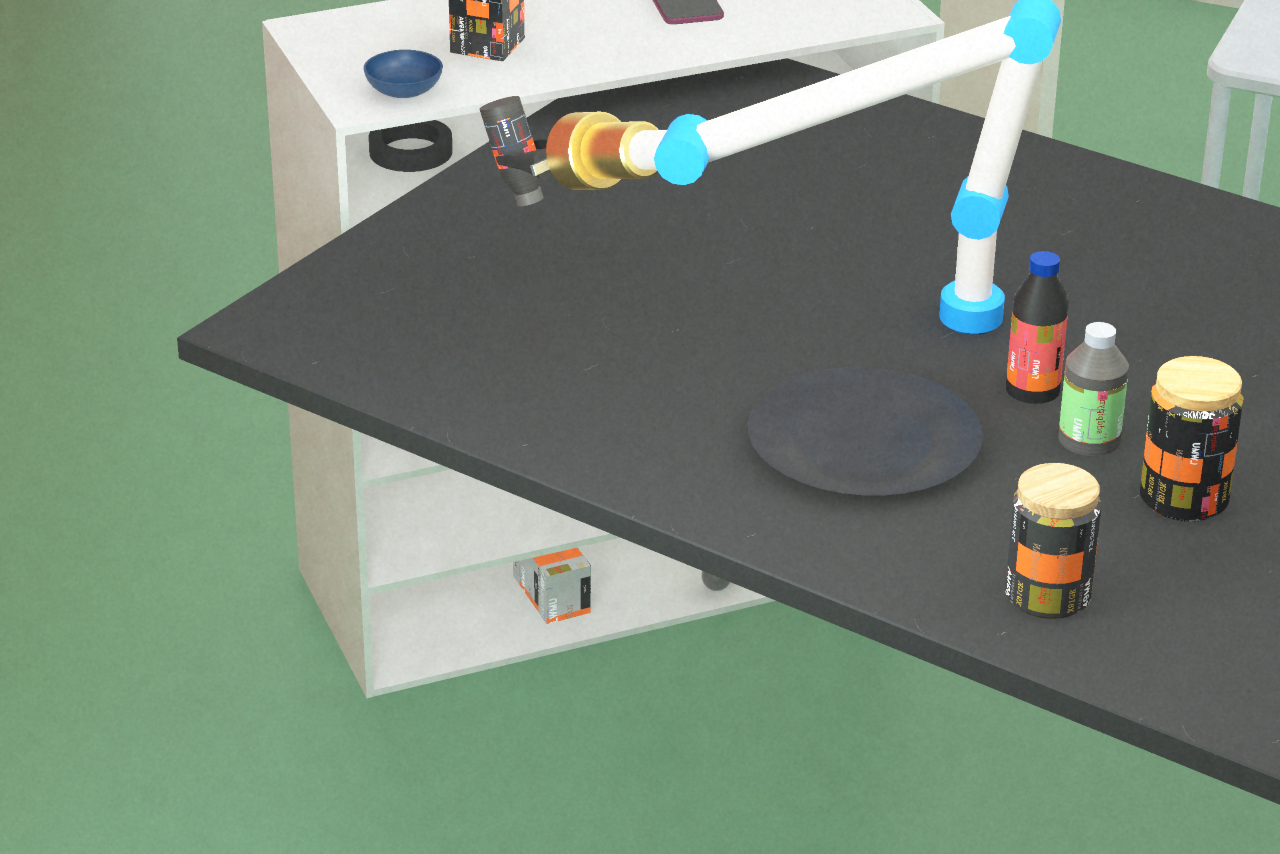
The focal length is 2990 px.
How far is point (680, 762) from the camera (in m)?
3.870
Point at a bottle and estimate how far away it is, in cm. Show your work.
Position in the image: (1038, 333)
Opposite edges: (1031, 403), (1045, 251)
Apparent size = sqrt((1045 - 1031)^2 + (403 - 251)^2) = 153 px
Actual size ≈ 16.5 cm
Distance = focal length * actual size / apparent size = 2990 * 16.5 / 153 = 322.5 cm
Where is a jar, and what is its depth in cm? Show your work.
Position in the image: (1191, 438)
Opposite edges: (1181, 520), (1202, 357)
Apparent size = sqrt((1202 - 1181)^2 + (520 - 357)^2) = 164 px
Actual size ≈ 16.1 cm
Distance = focal length * actual size / apparent size = 2990 * 16.1 / 164 = 293.5 cm
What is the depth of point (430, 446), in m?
3.042
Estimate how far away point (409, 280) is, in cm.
330.2
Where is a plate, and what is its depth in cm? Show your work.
Position in the image: (865, 431)
Opposite edges: (748, 431), (981, 431)
Apparent size = 981 - 748 = 233 px
Actual size ≈ 23.6 cm
Distance = focal length * actual size / apparent size = 2990 * 23.6 / 233 = 302.8 cm
